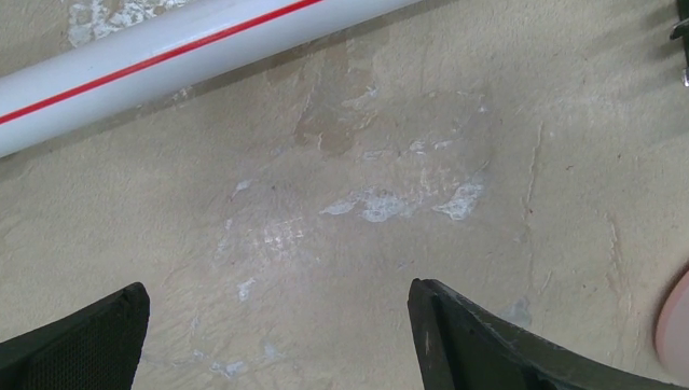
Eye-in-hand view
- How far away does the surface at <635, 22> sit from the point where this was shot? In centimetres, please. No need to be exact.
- 19 centimetres
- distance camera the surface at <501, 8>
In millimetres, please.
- 181 millimetres
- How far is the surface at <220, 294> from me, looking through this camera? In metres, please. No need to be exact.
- 0.21 metres
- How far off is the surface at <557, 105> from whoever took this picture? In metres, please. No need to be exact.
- 0.20 metres
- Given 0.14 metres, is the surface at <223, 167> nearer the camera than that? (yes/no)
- no
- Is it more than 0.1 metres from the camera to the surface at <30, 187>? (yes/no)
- yes
